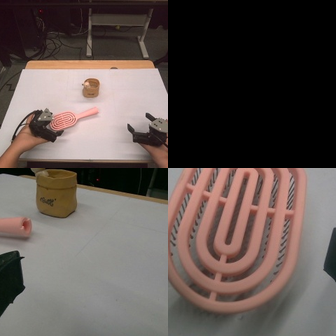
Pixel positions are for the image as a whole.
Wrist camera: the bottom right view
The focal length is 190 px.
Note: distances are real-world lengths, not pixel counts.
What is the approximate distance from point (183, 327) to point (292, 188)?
11.0 centimetres

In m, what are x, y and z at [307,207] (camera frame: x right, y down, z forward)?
(0.042, -0.035, 0.150)

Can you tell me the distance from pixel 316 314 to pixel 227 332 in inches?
2.23

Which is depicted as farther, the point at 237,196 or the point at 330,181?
the point at 330,181

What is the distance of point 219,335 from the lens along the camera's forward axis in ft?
0.366

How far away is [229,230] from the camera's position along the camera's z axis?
0.105m

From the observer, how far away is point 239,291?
9.4cm

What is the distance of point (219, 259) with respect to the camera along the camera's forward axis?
99mm

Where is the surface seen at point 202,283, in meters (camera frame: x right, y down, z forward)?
(-0.025, 0.016, 0.092)

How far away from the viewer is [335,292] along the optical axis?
5.11 inches

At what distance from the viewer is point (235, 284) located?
0.310 ft

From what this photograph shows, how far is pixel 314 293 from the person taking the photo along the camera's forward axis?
0.128 metres

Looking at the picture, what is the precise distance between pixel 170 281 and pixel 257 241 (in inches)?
1.96

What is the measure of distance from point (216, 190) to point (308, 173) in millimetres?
93

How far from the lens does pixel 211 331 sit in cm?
11.2

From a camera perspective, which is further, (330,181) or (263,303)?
(330,181)

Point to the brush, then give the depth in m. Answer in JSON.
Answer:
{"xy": [233, 227], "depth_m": 0.107}

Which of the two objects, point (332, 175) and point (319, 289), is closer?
point (319, 289)
